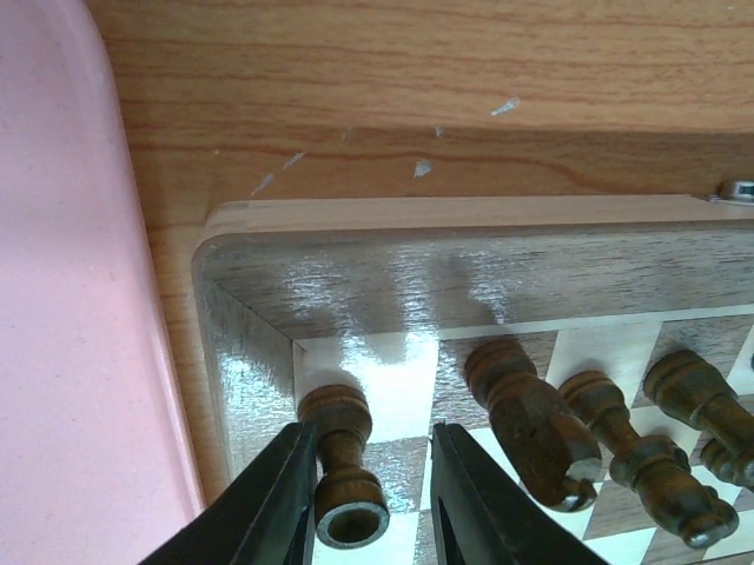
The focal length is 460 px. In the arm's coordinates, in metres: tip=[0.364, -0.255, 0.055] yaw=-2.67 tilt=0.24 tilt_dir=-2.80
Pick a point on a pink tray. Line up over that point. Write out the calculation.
Pink tray: at (100, 485)
Going straight down, the gripper lands at: (376, 450)
Error right in the image ≈ -0.074 m
Error up in the image ≈ -0.039 m
Image right, in the arm's axes = (cos(yaw), sin(yaw)) = (cos(-2.67), sin(-2.67)) = (-0.891, -0.454)
Image up, in the arm's axes = (-sin(yaw), cos(yaw)) = (0.454, -0.891)
Move = error right * image right + error up * image up = -0.074 * (-0.891, -0.454) + (-0.039) * (0.454, -0.891) = (0.048, 0.068) m
Goal = tip + move = (0.364, -0.255) + (0.048, 0.068) = (0.412, -0.187) m
Length of the move = sqrt(0.048^2 + 0.068^2) = 0.083 m
Lined up already (within 0.02 m)? 0.083 >= 0.02, so no
